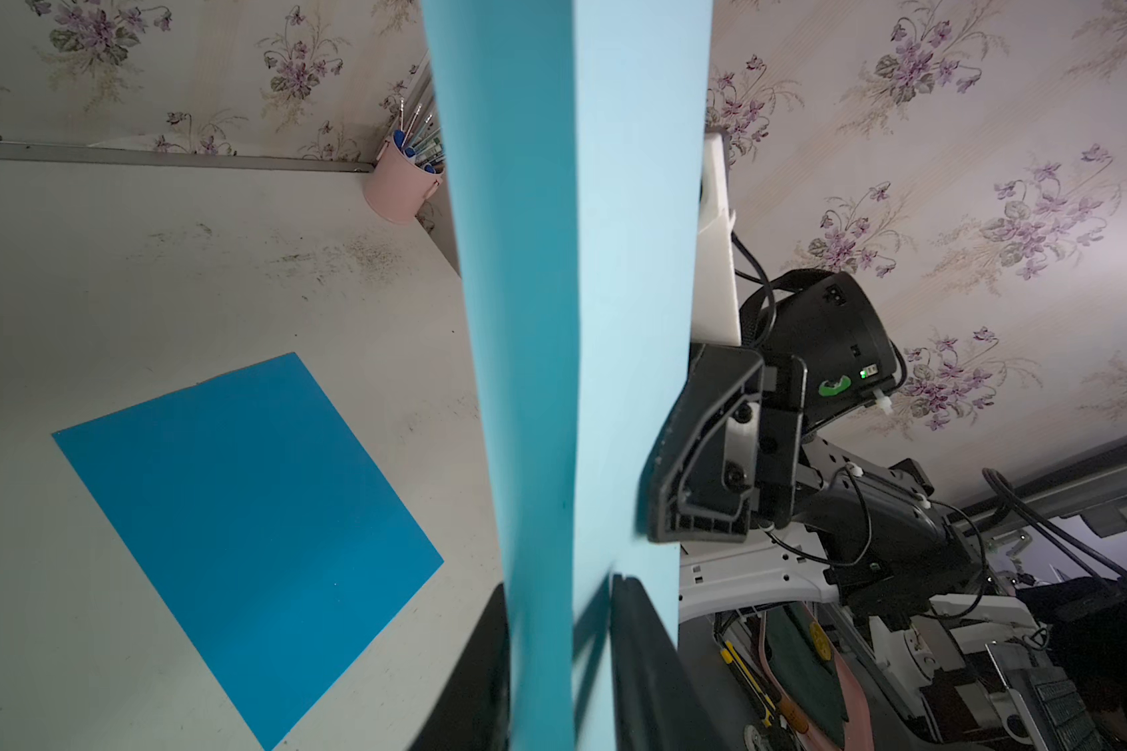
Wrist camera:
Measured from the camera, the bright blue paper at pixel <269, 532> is 430 mm away.
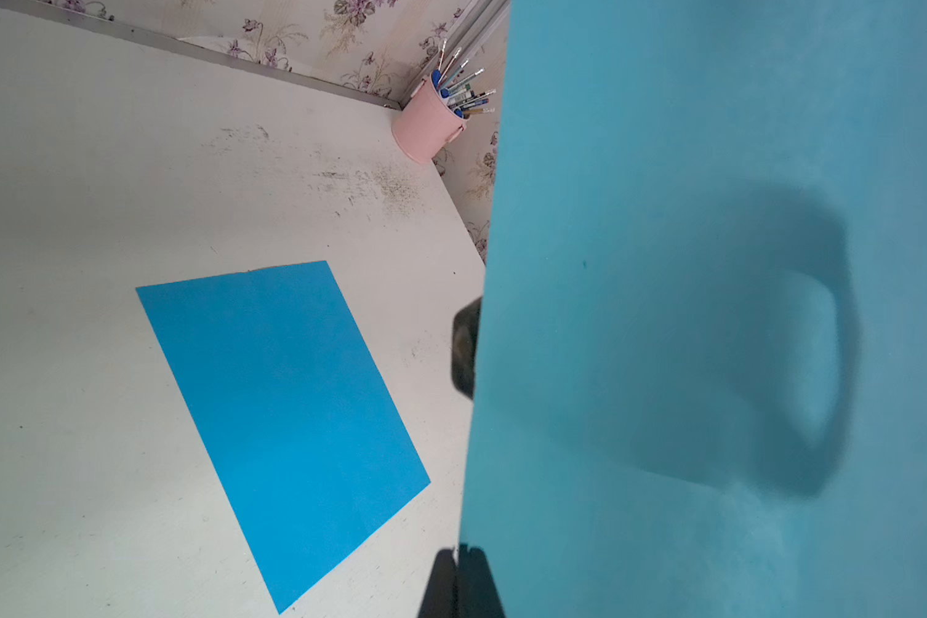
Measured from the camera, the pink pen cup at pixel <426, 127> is 736 mm away.
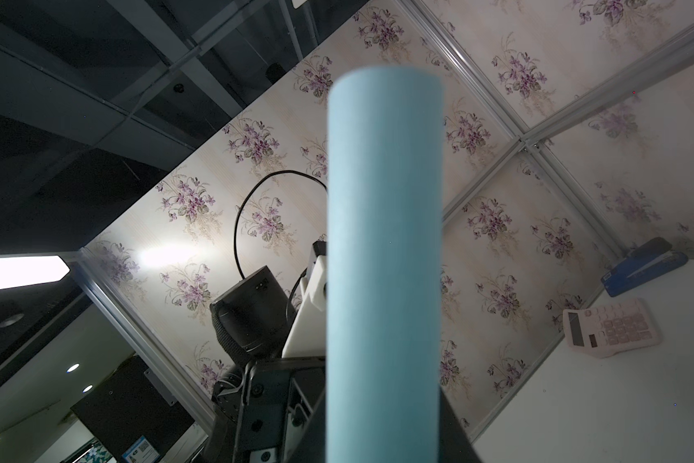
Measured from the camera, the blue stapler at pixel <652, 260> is 598 mm away.
